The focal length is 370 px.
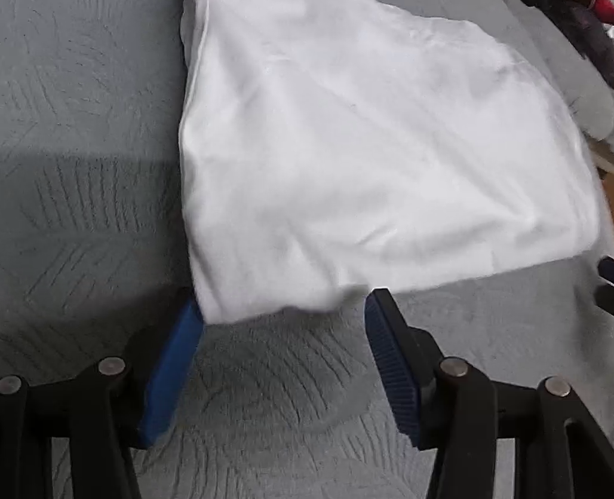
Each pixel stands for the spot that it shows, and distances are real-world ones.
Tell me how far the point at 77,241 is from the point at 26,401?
62mm

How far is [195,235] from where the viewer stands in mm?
115

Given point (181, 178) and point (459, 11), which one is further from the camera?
point (459, 11)

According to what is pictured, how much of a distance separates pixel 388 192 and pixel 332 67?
65mm

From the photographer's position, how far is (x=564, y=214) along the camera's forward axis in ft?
0.701

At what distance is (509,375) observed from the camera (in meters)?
0.165

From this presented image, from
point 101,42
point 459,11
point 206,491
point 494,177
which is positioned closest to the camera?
point 206,491

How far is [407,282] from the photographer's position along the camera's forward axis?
152mm

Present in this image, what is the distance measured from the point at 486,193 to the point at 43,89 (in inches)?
8.63

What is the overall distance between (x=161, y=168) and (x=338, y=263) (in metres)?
0.074

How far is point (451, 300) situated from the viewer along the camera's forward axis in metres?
0.161

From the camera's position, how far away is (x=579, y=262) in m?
0.236

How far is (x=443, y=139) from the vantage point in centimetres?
17.6

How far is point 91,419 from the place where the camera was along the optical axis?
0.192 feet

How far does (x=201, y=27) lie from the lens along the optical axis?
0.132 m

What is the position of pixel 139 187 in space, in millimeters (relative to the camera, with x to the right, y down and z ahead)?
(-59, -21, 119)

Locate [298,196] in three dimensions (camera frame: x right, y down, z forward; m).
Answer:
(-0.003, -0.019, 0.133)

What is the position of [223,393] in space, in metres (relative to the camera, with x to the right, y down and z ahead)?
(-0.026, 0.047, 0.112)

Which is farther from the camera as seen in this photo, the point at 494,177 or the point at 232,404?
the point at 494,177

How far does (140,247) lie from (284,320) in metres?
0.055

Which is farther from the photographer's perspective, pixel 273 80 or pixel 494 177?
pixel 494 177

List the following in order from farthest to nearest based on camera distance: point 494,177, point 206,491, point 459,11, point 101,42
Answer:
point 459,11 > point 494,177 > point 101,42 > point 206,491

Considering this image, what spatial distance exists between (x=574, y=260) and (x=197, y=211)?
271 millimetres
